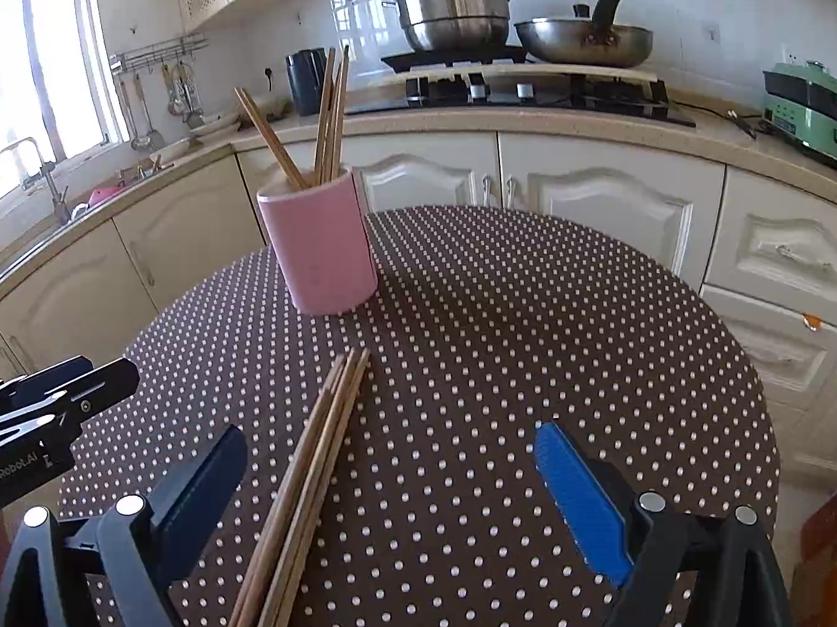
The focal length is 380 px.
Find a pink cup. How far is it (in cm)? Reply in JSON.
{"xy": [318, 235], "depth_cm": 28.1}
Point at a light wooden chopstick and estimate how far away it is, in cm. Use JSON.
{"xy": [260, 121], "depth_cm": 30.4}
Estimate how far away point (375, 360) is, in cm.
26.9
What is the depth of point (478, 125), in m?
0.597
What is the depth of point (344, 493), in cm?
18.9
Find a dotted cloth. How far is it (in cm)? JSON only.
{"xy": [449, 603], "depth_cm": 13.3}
